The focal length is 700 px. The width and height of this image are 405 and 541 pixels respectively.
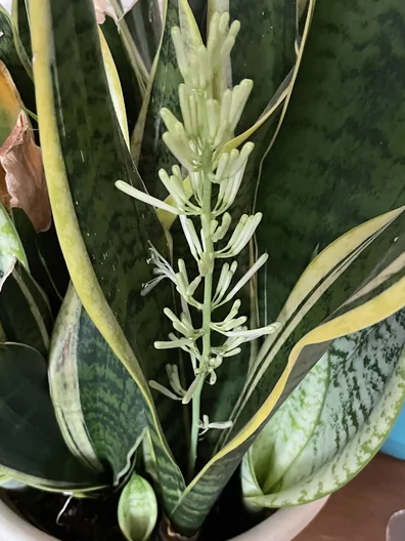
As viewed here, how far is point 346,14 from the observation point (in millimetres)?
258

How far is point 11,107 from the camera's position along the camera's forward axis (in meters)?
0.32

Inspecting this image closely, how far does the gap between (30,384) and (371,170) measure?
0.56 ft

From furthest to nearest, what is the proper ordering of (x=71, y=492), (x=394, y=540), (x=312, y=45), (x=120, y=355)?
(x=394, y=540) > (x=71, y=492) > (x=312, y=45) > (x=120, y=355)

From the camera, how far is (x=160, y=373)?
0.30 m

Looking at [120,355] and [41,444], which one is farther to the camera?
[41,444]

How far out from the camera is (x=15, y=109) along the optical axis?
1.05 feet

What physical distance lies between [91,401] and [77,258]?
134 mm

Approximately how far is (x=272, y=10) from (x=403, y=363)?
15 centimetres

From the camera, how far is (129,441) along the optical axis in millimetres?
334

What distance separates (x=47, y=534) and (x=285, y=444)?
120mm

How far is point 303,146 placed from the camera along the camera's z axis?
277 mm

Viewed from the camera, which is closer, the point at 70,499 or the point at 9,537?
the point at 9,537

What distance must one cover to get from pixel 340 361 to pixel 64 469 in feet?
0.47

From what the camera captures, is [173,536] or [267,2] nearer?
[267,2]

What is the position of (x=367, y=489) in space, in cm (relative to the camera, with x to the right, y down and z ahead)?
(12, 15, 49)

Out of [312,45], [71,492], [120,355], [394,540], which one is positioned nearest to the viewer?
[120,355]

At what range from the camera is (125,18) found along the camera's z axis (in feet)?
1.17

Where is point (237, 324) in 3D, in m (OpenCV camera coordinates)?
(0.01, 0.02, 0.23)

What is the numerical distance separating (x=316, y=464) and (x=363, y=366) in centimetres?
5

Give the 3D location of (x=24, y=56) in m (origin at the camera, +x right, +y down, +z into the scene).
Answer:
(-0.09, -0.11, 0.36)

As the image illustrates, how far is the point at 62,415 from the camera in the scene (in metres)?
0.32

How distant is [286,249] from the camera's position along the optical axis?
295 millimetres
